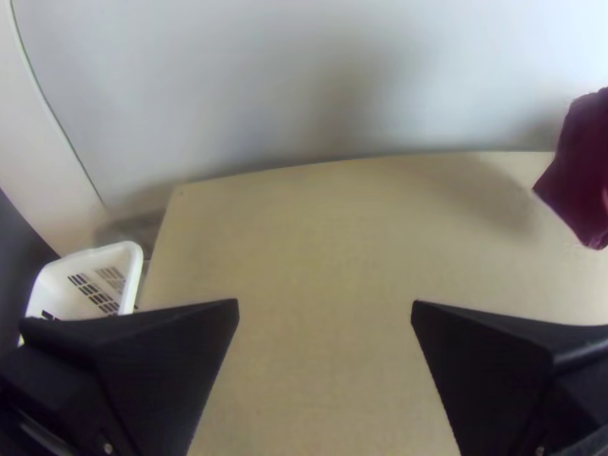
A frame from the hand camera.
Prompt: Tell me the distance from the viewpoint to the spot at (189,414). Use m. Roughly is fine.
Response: 0.07 metres

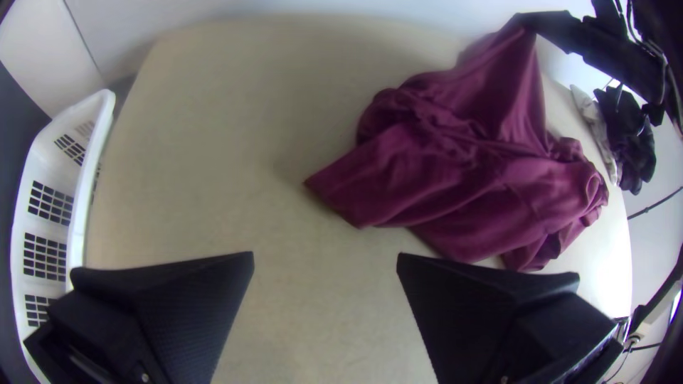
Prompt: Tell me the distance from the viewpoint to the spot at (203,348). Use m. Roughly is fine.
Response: 0.06 metres

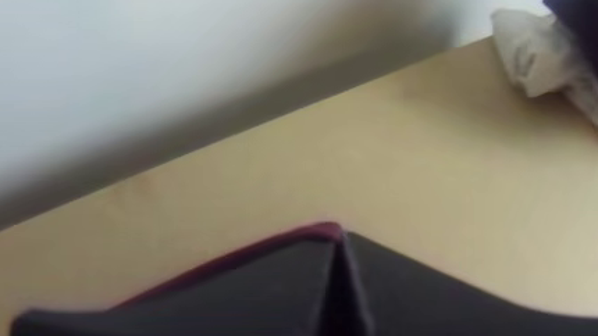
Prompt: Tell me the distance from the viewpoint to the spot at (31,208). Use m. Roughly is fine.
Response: 0.57 metres

